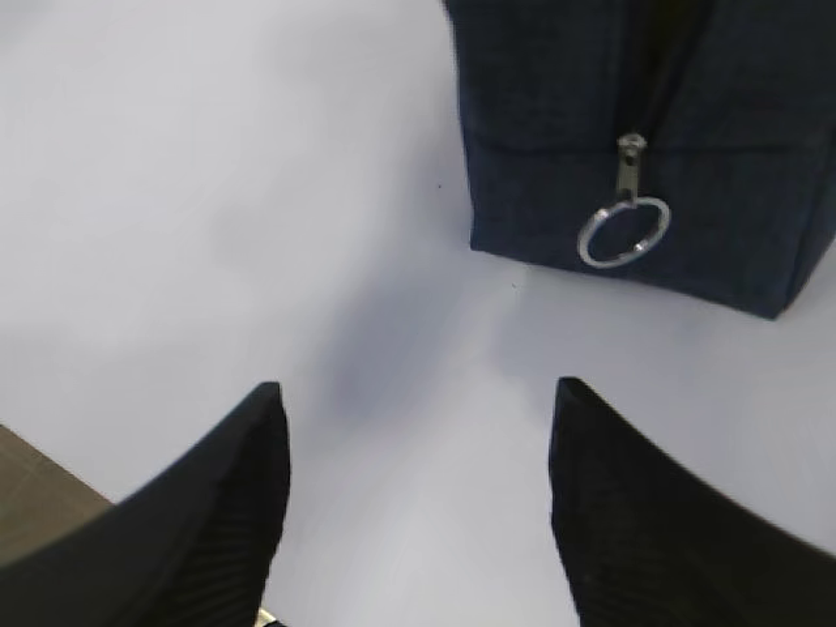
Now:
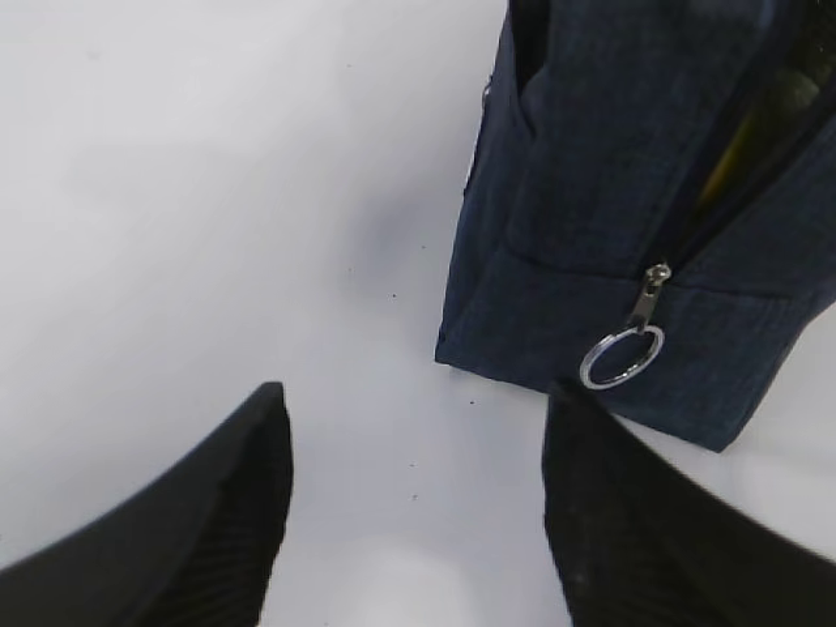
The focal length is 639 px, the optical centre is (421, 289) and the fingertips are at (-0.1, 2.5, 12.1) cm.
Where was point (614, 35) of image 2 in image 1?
out of view
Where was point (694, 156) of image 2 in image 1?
[622, 13]
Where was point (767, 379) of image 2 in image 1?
[808, 237]
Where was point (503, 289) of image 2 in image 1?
[485, 182]
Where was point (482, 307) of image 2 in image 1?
[480, 196]
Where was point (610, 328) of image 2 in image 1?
[600, 203]
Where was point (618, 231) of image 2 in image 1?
[572, 105]
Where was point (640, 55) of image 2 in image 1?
out of view
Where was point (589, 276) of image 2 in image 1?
[560, 156]
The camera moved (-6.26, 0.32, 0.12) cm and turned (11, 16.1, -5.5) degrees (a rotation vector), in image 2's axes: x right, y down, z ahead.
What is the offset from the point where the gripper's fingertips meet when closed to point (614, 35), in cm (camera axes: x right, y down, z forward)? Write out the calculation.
In image 1: out of view, so can't triangulate
Estimated depth: about 14.1 cm
Right of the camera = (x - centre x) * depth / focal length = (614 - 421) * 14.1 / 639 = 4.3 cm
Down from the camera = (y - centre y) * depth / focal length = (35 - 289) * 14.1 / 639 = -5.6 cm
Offset = (right, down, depth) - fingertips = (4.3, -5.6, 14.1) - (-0.1, 2.5, 12.1) = (4.4, -8.1, 2.0) cm
Would the fingertips close on that exact spot? no
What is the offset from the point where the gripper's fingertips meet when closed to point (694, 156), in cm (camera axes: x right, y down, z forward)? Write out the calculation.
In image 1: (622, 13)
Lens distortion: small
Without the rotation = (622, 13) rotated by (-11, -16.1, 5.5) degrees = (447, 169)
Shift in x = 447 - 694 = -247 px
Pixels from centre = 447 - 421 = 26 px
Depth = (focal length * move right - pixels from centre * move ahead) / shift = (639 * (-6.26) - 26 * 0.12) / (-247) = (-4000.14 - 3.12) / (-247) = -4003.26 / (-247) = 16.2 cm
Right of the camera = (x - centre x) * depth / focal length = (694 - 421) * 16.2 / 639 = 6.9 cm
Down from the camera = (y - centre y) * depth / focal length = (156 - 289) * 16.2 / 639 = -3.4 cm
Offset = (right, down, depth) - fingertips = (6.9, -3.4, 16.2) - (-0.1, 2.5, 12.1) = (7.0, -5.9, 4.1) cm
Would the fingertips close on that exact spot? no
